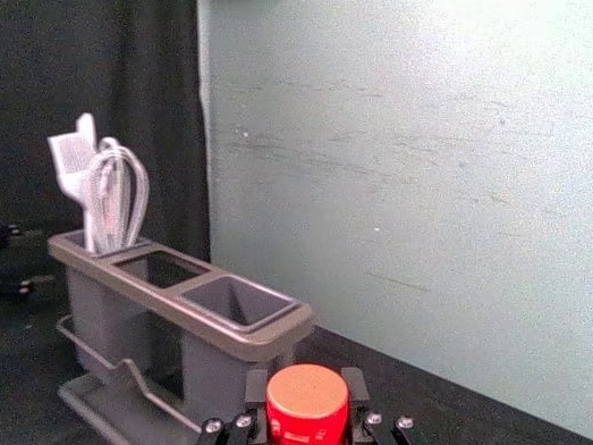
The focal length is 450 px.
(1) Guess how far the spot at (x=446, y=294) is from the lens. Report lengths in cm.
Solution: Close to 75.9 cm.
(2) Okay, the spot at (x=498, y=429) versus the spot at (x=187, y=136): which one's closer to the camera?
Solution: Going with the spot at (x=498, y=429).
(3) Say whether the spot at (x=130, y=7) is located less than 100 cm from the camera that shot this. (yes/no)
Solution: Yes
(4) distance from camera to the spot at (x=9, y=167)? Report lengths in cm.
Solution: That's 79.6 cm.
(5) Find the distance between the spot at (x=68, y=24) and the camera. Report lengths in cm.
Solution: I'd estimate 78.7 cm.
